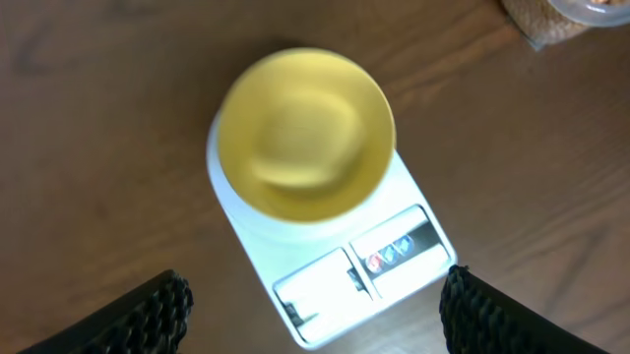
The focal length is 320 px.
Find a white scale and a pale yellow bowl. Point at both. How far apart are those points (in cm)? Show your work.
White scale: pixel (340, 266), depth ≈ 26.3 cm
Pale yellow bowl: pixel (307, 131), depth ≈ 25.0 cm
Offset across the image ≈ 11.3 cm
Depth offset = 26.3 − 25.0 = 1.3 cm
Total distance = √(offset across the image² + depth offset²) = √(11.3² + 1.3²) = 11.4 cm
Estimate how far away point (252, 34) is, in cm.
31.0
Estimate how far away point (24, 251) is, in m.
0.296
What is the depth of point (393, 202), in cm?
26.5
